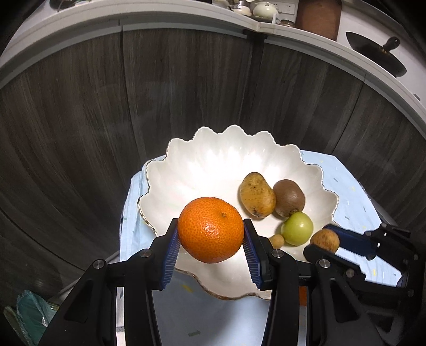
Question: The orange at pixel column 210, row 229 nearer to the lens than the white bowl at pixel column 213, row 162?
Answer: Yes

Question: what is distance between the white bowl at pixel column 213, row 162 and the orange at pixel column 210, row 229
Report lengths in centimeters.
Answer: 20.8cm

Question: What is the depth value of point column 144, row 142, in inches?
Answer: 14.7in

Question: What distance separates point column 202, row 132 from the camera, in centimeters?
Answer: 27.6cm

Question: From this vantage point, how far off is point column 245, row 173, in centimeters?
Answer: 30.5cm

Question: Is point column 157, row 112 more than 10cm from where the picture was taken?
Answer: Yes

